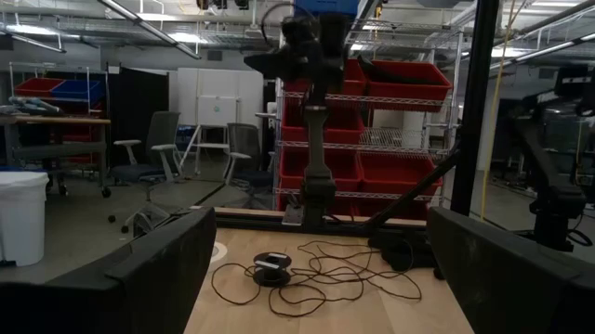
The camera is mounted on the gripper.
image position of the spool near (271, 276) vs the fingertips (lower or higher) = Lower
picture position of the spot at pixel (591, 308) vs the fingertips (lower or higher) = Lower
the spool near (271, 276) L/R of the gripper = Left
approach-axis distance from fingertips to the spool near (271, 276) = 32.1 centimeters
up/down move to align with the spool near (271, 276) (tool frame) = Down 29.0 centimeters
